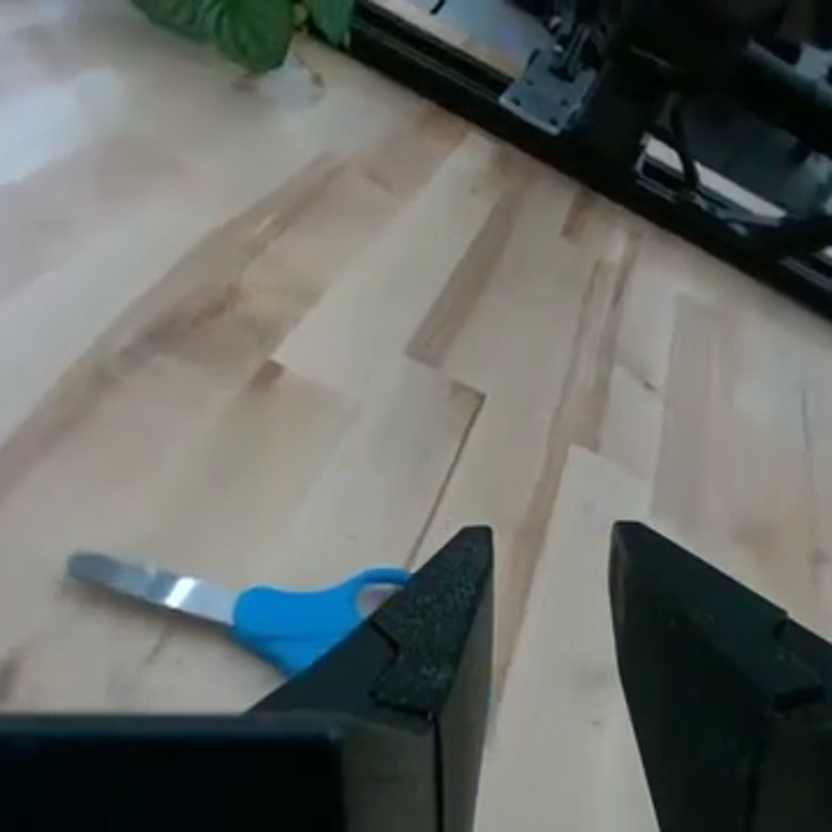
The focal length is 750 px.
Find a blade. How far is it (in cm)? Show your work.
Location: (183, 592)
Endpoints: (71, 561), (232, 609)
Apparent size = sqrt((232 - 71)**2 + (609 - 561)**2) = 168 px
Real size ~ 4.7 cm
Depth = focal length * real size / apparent size = 750 * 4.7 / 168 = 21.0 cm
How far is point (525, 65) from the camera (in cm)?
61.6
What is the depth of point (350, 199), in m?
0.406
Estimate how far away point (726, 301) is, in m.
0.514
